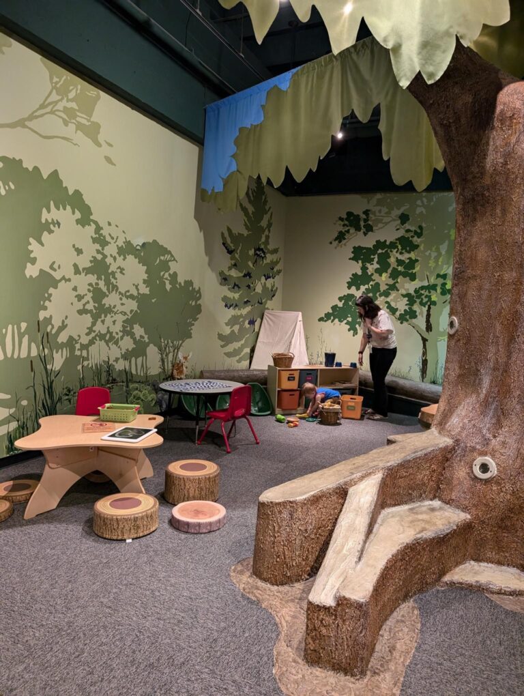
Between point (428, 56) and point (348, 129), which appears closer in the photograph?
point (428, 56)

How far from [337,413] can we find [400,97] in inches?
136

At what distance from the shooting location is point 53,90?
13.3 ft

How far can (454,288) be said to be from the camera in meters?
2.82

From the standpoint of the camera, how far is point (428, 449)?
8.46 ft

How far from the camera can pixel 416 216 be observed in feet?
22.9

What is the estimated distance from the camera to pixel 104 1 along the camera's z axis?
4.30 meters

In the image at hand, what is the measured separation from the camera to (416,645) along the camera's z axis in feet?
6.37

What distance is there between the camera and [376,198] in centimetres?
724

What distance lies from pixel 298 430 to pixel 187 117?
389cm

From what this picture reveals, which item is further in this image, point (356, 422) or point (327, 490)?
point (356, 422)

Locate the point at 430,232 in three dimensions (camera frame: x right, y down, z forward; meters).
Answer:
(2.46, -1.69, 6.89)

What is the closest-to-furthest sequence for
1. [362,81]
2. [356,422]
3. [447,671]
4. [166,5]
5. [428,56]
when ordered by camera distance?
1. [447,671]
2. [428,56]
3. [362,81]
4. [166,5]
5. [356,422]

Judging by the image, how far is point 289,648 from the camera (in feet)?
6.17

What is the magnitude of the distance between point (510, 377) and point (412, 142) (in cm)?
232

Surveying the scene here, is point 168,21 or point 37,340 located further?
point 168,21

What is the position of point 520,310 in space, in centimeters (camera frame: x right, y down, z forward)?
(136, -20, 249)

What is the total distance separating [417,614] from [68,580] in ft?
5.46

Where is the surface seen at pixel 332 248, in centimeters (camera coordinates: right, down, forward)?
(114, -160, 762)

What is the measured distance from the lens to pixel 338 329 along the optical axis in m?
7.64

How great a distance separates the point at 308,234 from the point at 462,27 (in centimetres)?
574

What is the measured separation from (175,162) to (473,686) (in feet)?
17.9

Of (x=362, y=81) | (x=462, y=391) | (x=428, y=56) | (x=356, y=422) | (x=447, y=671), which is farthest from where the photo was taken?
(x=356, y=422)
